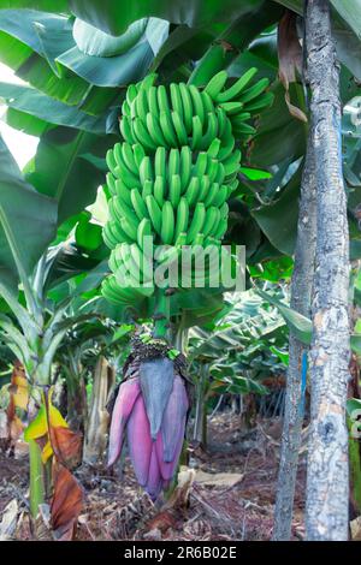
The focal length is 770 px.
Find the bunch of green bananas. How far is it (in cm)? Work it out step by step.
Location: (175, 170)
Edge pixels: (110, 299), (223, 71)
Size in the image = √((223 − 110)² + (299 − 71)²) = 254 px
Real size ≈ 78.2 cm
Depth = focal length × real size / size in the image = 770 × 78.2 / 254 = 237.1 cm
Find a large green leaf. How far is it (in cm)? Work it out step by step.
Location: (119, 63)
Edge pixels: (71, 70), (165, 39)
Size in the image = √((165 − 71)² + (70 − 39)²) = 99 px
Real size ≈ 35.1 cm
Depth = focal length × real size / size in the image = 770 × 35.1 / 99 = 273.0 cm
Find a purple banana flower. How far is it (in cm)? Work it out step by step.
Location: (151, 423)
Edge pixels: (152, 498), (154, 360)
Size in the image = √((154 − 152)² + (498 − 360)²) = 138 px
Real size ≈ 37.5 cm
Depth = focal length × real size / size in the image = 770 × 37.5 / 138 = 209.2 cm
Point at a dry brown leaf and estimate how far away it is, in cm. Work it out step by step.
Location: (65, 504)
Edge pixels: (64, 540), (65, 468)
Size in the image = √((65 − 64)² + (540 − 468)²) = 72 px
Real size ≈ 28.4 cm
Depth = focal length × real size / size in the image = 770 × 28.4 / 72 = 303.7 cm
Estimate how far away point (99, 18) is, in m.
2.38
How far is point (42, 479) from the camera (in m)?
3.33
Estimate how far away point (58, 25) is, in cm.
295.9
